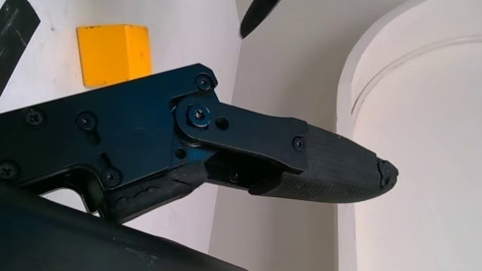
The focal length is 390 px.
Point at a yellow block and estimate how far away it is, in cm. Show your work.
Pixel: (115, 53)
Edges: (81, 57), (149, 50)
Span in pixels = √((149 - 81)² + (57 - 50)²) = 68 px
Physical span ≈ 5.8 cm
Depth = focal length × physical span / span in pixels = 390 × 5.8 / 68 = 33.3 cm
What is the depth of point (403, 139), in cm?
67.0
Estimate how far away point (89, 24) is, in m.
0.33
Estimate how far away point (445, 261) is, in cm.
57.4
